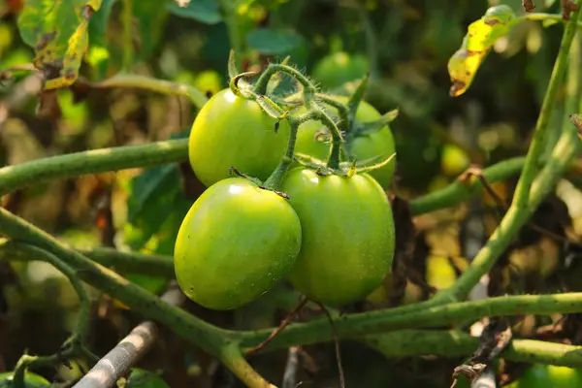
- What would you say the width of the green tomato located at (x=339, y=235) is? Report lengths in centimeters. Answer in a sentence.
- The estimated width of the green tomato located at (x=339, y=235) is 4.3 centimeters.
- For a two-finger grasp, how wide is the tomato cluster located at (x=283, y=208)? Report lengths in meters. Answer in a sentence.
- Edge to edge, the tomato cluster located at (x=283, y=208) spans 0.092 meters.
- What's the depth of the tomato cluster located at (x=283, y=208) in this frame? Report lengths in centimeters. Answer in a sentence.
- From where the picture was taken, the tomato cluster located at (x=283, y=208) is about 58.4 centimeters away.
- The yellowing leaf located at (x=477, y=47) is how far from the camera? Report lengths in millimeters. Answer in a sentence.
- The depth of the yellowing leaf located at (x=477, y=47) is 634 millimeters.
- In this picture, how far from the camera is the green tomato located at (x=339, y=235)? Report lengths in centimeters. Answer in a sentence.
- Seen from the camera, the green tomato located at (x=339, y=235) lies at a depth of 60.0 centimeters.
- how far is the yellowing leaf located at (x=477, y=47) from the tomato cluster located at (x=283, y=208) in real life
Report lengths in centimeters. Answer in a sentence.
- A string stretched from the tomato cluster located at (x=283, y=208) to the yellowing leaf located at (x=477, y=47) would measure 13.3 centimeters.
